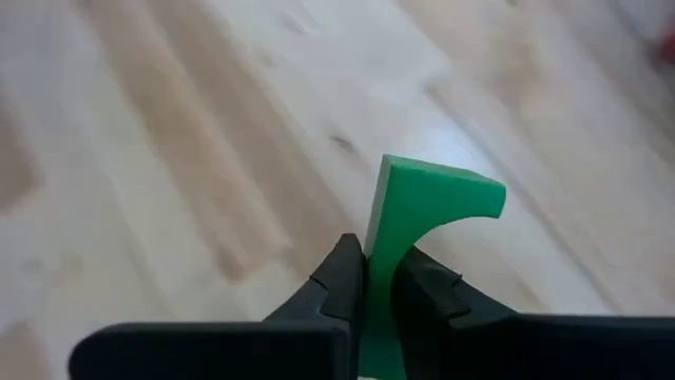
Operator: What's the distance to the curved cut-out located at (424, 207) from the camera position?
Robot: The depth is 8.5 cm.
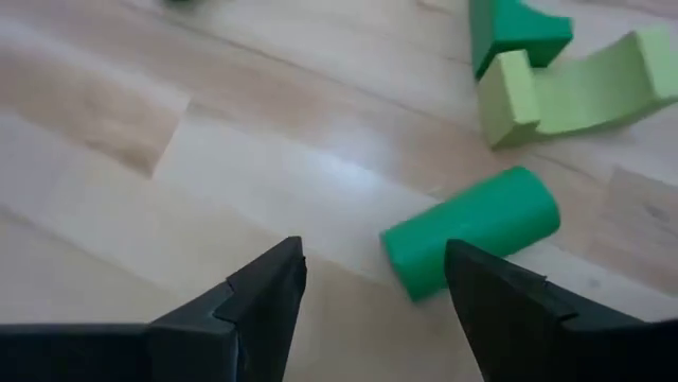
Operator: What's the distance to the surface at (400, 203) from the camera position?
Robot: The depth is 15.4 cm.
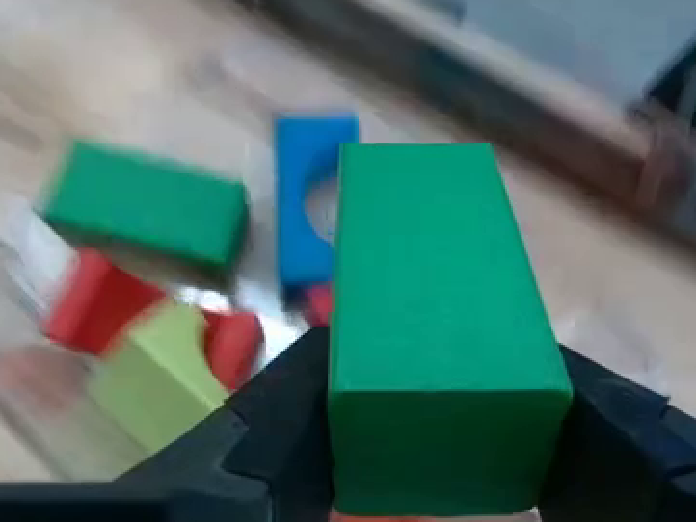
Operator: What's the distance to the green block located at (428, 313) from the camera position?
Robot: The depth is 8.5 cm.
